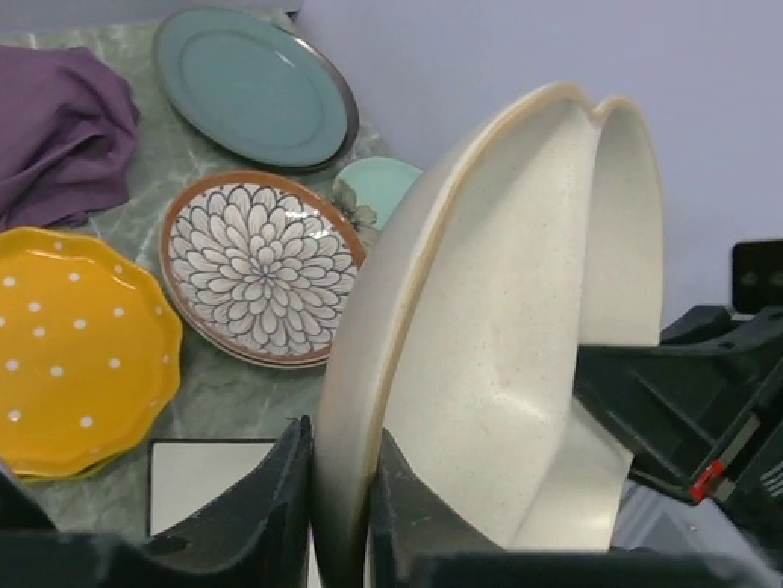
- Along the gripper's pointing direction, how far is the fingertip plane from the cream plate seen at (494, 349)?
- 46 mm ahead.
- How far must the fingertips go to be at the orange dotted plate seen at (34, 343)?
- Roughly 388 mm.
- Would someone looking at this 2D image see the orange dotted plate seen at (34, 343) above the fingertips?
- Yes.
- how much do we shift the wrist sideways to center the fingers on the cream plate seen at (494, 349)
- About 45 mm right.
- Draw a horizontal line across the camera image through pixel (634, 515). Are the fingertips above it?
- Yes.
